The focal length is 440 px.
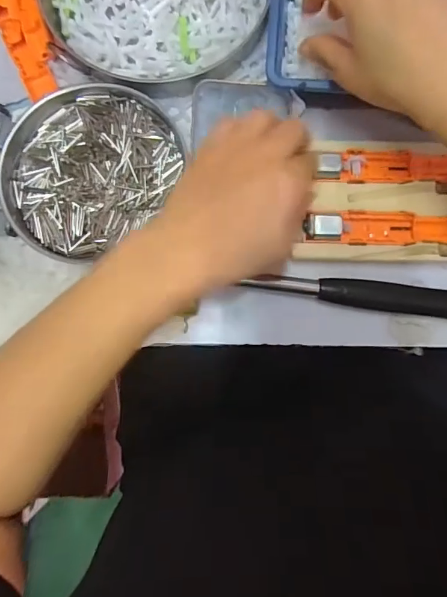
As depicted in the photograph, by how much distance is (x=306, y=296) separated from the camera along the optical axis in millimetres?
327

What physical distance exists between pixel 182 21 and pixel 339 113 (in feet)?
0.480

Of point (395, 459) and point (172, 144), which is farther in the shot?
point (395, 459)

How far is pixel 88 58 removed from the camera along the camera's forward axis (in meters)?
0.321

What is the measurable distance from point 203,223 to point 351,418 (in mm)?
310

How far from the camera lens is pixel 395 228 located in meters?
0.316

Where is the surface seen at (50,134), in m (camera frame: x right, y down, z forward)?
(-0.136, -0.131, 0.338)

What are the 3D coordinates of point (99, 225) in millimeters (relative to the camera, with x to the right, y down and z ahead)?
(-93, -57, 330)

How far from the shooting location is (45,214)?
0.329 m

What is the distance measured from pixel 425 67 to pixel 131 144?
21.1 cm

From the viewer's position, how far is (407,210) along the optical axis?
30.7 centimetres

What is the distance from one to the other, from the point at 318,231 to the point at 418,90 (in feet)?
0.373

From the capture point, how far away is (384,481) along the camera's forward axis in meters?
0.431

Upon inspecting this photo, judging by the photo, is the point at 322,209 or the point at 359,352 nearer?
the point at 322,209

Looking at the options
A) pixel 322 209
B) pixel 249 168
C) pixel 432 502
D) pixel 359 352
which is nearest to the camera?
pixel 249 168

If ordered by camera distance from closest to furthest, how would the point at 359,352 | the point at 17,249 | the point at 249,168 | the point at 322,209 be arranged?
the point at 249,168 → the point at 322,209 → the point at 17,249 → the point at 359,352

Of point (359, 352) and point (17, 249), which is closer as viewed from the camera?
point (17, 249)

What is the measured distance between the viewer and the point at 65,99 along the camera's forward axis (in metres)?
0.318

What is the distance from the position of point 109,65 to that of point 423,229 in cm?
27.1

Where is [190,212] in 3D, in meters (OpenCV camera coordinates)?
(-0.017, -0.047, 0.229)

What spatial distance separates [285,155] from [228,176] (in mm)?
37

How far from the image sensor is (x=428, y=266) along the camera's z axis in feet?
1.061

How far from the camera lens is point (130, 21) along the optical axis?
0.327m
